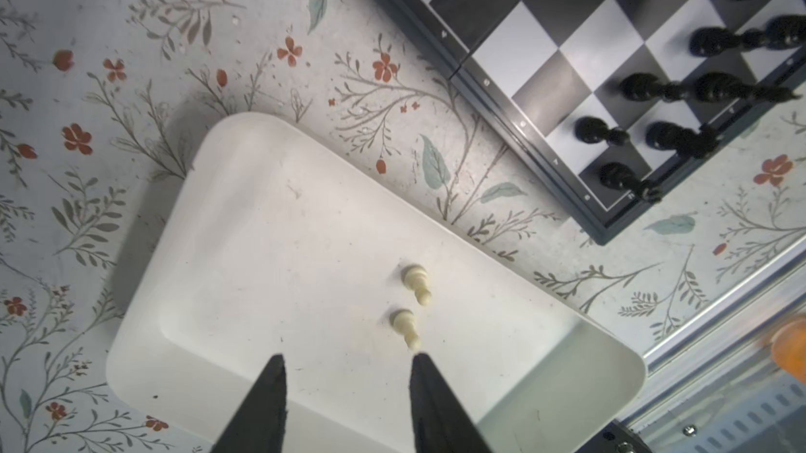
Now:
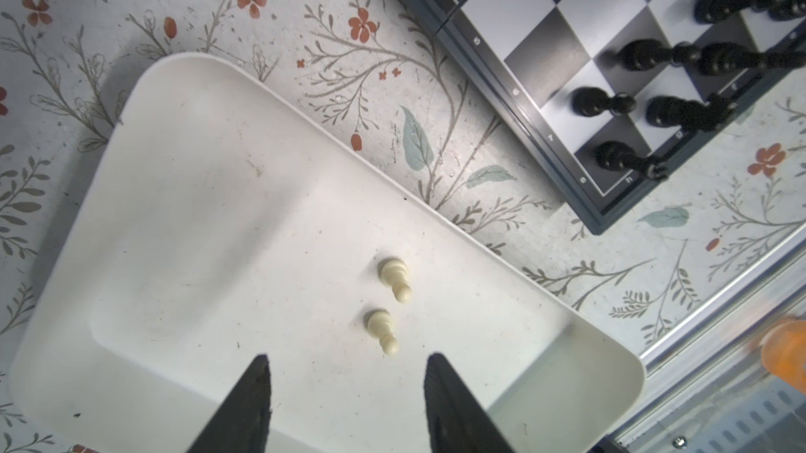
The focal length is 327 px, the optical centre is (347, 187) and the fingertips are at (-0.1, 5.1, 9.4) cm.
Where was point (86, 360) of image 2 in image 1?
[158, 352]
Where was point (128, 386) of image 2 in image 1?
[191, 373]
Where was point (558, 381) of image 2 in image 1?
[568, 374]
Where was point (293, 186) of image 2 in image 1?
[326, 205]
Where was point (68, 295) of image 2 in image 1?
[147, 302]
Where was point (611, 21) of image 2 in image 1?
[610, 58]
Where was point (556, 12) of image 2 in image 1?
[559, 54]
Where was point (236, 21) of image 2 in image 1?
[276, 69]
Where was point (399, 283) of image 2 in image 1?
[420, 288]
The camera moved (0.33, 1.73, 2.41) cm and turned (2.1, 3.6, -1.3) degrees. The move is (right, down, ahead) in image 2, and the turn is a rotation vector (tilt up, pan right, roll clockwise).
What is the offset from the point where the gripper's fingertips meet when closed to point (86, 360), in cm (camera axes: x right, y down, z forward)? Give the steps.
In image 1: (158, 352)
Lens distortion: small
With the camera's turn undone = (158, 352) rotated by (-2.1, -3.6, 1.3) degrees = (121, 370)
Parallax in x = 121 − 86 = 35 px
Pixels from centre = 121 − 347 = -226 px
Depth = (focal length × move right − pixels from centre × move ahead) / parallax = (327 × 0.33 − (-226) × 2.41) / 35 = (107.91 − (-544.66)) / 35 = 652.57 / 35 = 18.6 cm
Right of the camera ≈ -14.9 cm
Down from the camera ≈ 9.3 cm
From the fingertips = (right, down, depth) − fingertips = (-14.9, 9.3, 18.6) − (-0.1, 5.1, 9.4) = (-14.8, 4.2, 9.2) cm
Between the fingers? no
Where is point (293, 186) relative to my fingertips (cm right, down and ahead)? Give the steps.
In image 1: (326, 205)
Lens distortion: small
With the camera's turn undone = (326, 205) rotated by (-2.1, -3.6, 1.3) degrees = (305, 216)
Parallax in y = 216 − 186 = 30 px
Pixels from centre = 216 − 187 = 29 px
Depth = (focal length × move down − pixels from centre × move ahead) / parallax = (327 × 1.73 − 29 × 2.41) / 30 = (565.71 − 69.89) / 30 = 495.82 / 30 = 16.5 cm
Right of the camera = (x − centre x) × depth / focal length = (293 − 347) × 16.5 / 327 = -2.7 cm
Down from the camera = (y − centre y) × depth / focal length = (186 − 187) × 16.5 / 327 = -0.1 cm
From the fingertips = (right, down, depth) − fingertips = (-2.7, -0.1, 16.5) − (-0.1, 5.1, 9.4) = (-2.6, -5.2, 7.1) cm
Between the fingers? no
